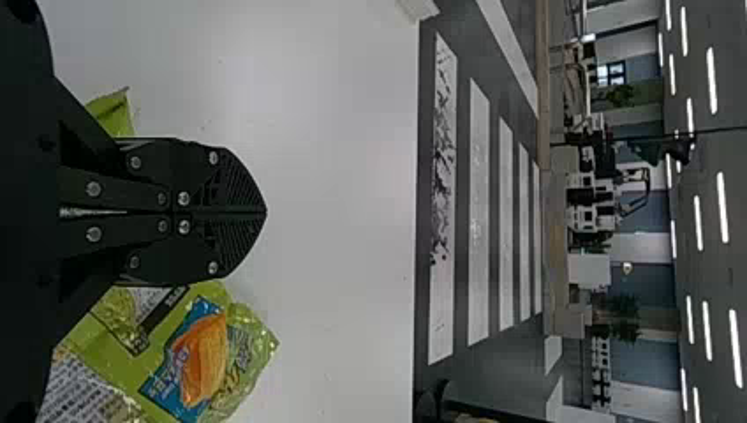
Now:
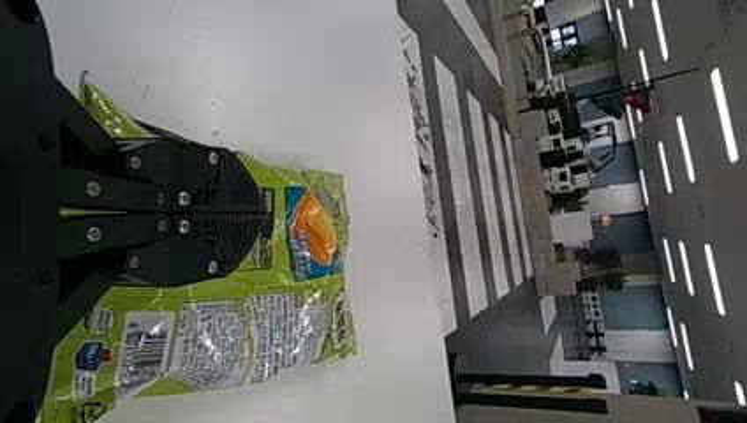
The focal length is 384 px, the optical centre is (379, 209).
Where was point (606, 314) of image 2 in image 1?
[615, 364]
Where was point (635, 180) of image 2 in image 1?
[664, 230]
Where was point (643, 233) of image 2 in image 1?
[666, 286]
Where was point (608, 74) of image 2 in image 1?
[652, 119]
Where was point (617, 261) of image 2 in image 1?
[634, 311]
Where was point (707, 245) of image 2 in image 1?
[732, 311]
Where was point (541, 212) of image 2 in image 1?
[560, 249]
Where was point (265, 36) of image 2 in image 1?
[268, 68]
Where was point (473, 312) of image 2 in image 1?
[471, 341]
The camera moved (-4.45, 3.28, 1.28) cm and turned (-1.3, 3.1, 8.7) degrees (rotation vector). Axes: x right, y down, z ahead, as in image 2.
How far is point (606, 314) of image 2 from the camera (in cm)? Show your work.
In image 1: (615, 364)
Lens distortion: small
With the camera's turn undone = (615, 364) rotated by (1.3, -3.1, -8.7) degrees = (605, 315)
Parallax in x = 605 - 606 = -1 px, too small to triangulate
Depth: about 1232.6 cm
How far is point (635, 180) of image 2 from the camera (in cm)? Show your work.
In image 1: (664, 230)
Lens distortion: small
With the camera's turn undone = (664, 230) rotated by (1.3, -3.1, -8.7) degrees = (632, 180)
Parallax in x = 632 - 635 = -3 px, too small to triangulate
Depth: about 1198.5 cm
